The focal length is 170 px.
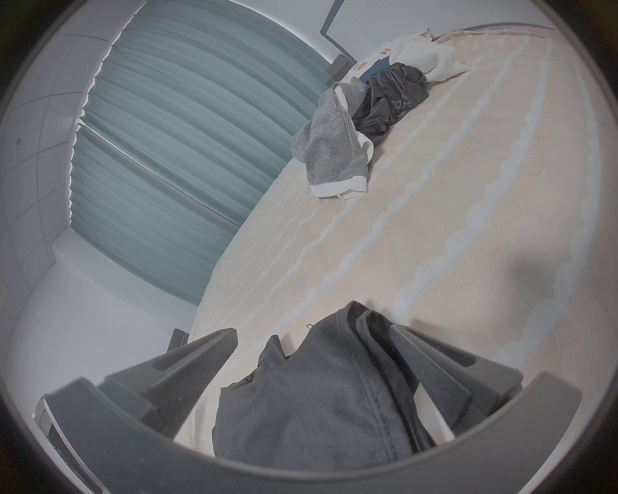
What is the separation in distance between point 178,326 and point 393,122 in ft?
9.327

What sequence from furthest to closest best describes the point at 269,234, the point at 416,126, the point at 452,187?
the point at 269,234 > the point at 416,126 > the point at 452,187

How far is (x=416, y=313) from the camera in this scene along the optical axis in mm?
98

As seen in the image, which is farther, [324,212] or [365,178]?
[324,212]

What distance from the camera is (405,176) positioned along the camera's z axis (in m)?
0.167

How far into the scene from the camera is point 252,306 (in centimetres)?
32.1

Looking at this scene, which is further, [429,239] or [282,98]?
[282,98]

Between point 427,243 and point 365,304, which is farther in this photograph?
point 365,304

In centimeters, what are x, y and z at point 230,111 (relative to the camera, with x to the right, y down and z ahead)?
(-62.5, -110.0, 103.6)

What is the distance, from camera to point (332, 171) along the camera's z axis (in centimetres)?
24.4

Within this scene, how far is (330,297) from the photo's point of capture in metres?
0.170

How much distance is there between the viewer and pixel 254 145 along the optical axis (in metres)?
1.241

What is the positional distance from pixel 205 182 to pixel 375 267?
5.488ft

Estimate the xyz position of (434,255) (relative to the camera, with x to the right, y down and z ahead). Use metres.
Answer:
(0.094, 0.006, 0.106)

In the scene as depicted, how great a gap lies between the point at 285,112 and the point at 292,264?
142.8cm

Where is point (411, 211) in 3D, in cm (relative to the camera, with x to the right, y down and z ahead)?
(9.7, -3.4, 14.1)

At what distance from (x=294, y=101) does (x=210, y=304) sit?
155.7cm

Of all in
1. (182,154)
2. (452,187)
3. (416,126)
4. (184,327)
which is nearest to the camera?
(452,187)

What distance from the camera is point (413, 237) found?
0.128m

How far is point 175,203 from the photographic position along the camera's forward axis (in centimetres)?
135.8

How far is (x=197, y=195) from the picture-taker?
4.514 ft

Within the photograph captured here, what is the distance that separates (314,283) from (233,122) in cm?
152.1

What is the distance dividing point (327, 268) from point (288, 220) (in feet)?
0.775
